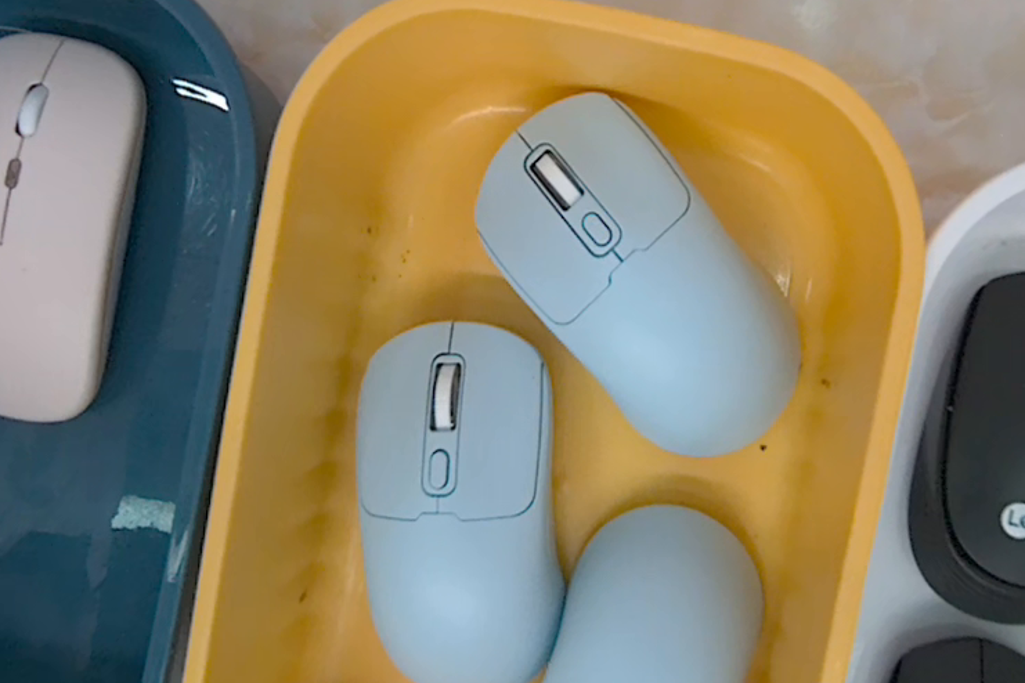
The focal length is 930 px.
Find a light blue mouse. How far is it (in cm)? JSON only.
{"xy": [458, 404], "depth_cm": 26.6}
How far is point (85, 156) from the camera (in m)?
0.27
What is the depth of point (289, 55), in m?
0.30
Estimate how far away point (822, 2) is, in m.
0.29
